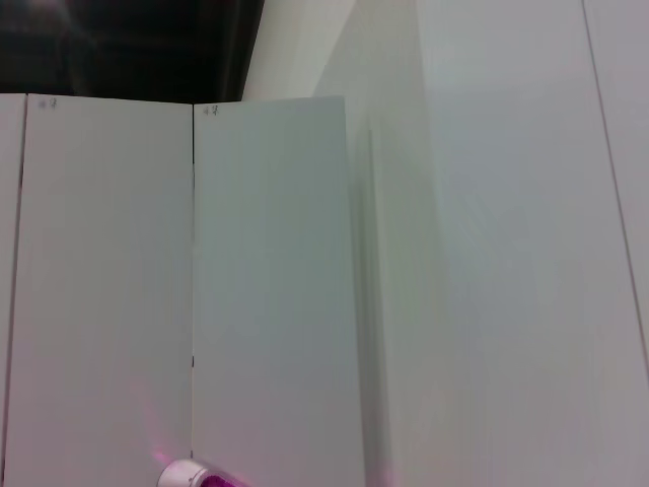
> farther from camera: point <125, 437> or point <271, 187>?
point <271, 187>
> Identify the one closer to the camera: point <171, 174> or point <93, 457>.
point <93, 457>
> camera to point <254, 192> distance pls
1.25 m
